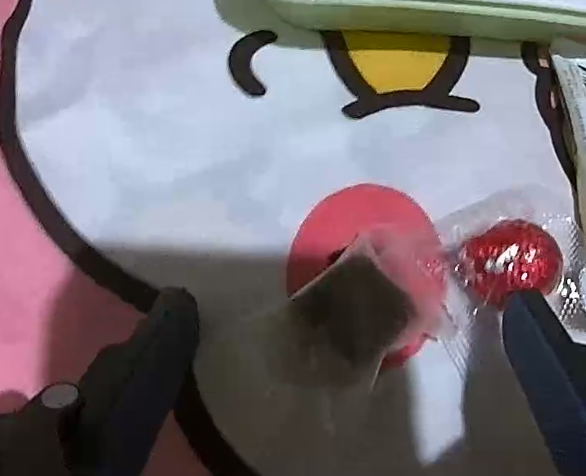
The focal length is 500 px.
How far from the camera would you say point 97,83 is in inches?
6.30

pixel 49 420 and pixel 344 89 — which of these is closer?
pixel 49 420

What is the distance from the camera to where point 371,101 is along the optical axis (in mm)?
168

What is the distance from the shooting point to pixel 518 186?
6.06 inches

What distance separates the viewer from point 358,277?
0.122 meters

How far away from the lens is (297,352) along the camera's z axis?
12.6 centimetres

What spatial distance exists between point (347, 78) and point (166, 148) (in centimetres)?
6.9

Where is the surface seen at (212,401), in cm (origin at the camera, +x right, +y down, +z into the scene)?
(-2.0, 4.1, 11.9)

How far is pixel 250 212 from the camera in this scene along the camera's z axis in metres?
0.145

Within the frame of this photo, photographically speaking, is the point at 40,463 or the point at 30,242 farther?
the point at 30,242

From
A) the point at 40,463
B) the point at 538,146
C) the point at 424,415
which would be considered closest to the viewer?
the point at 40,463

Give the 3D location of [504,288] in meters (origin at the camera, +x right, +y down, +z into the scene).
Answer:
(0.055, 0.015, 0.125)

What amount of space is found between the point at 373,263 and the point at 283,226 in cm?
3.1

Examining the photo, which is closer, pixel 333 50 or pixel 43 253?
pixel 43 253

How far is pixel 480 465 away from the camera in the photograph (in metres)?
0.111

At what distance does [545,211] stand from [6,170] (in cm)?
17.3

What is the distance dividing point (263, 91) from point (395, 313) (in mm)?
90

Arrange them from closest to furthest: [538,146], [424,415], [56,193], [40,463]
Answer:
[40,463] → [424,415] → [56,193] → [538,146]

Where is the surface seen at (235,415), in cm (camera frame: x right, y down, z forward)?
(-1.5, 4.4, 11.8)

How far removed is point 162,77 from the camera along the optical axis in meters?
0.166

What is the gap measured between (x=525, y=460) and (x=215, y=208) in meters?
0.110

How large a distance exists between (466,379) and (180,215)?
0.297ft

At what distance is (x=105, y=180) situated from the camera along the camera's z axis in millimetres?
145
